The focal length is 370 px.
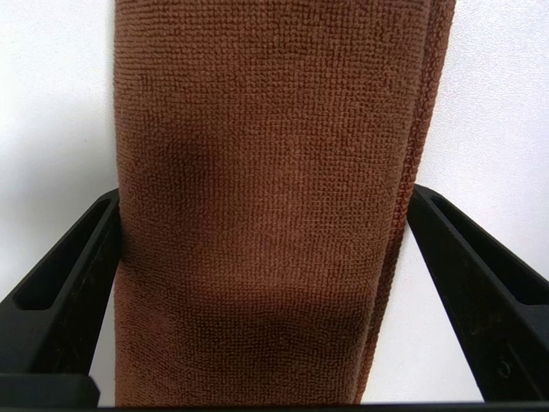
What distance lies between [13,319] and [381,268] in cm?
9.2

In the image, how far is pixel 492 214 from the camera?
0.139m

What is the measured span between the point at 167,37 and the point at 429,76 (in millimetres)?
67

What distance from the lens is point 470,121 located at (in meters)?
0.127

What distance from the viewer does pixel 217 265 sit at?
10.0 cm

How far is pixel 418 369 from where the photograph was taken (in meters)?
0.164

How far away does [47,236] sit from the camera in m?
0.139

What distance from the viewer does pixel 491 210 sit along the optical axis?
139 millimetres

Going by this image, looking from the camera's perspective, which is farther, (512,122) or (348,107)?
(512,122)

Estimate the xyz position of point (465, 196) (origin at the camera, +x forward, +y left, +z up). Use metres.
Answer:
(0.136, -0.066, 0.003)

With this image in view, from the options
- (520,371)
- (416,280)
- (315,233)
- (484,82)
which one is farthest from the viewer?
(416,280)

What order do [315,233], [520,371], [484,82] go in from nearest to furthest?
[520,371] → [315,233] → [484,82]

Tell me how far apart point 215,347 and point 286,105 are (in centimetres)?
7.2

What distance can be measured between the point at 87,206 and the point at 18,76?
1.99 inches

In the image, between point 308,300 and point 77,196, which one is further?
point 77,196

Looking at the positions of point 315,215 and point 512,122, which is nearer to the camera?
point 315,215

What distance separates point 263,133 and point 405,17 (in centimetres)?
4.1

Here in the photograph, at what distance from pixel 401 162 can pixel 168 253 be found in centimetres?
6.7

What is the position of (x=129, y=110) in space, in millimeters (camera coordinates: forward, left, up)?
(92, 38, 25)

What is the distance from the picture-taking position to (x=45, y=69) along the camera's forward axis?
0.115m

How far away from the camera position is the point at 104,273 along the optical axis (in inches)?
3.58

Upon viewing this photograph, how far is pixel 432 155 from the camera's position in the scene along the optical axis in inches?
5.11

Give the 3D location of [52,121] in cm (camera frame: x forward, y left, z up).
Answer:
(12.2, 7.8, 3.0)
